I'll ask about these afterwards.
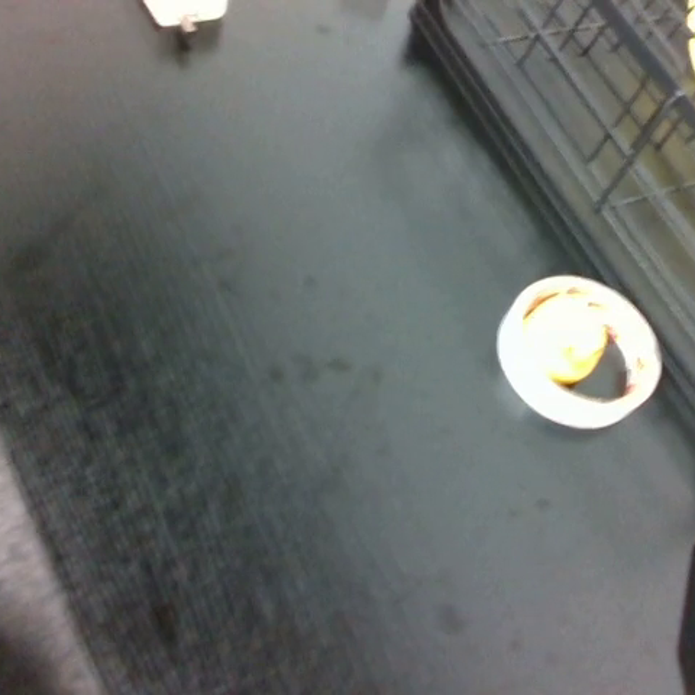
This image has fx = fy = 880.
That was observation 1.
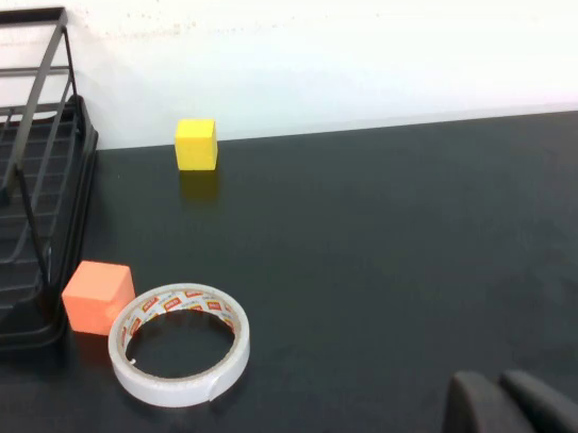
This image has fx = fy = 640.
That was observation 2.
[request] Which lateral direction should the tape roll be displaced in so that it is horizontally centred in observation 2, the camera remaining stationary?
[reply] right
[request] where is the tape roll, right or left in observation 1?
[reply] right
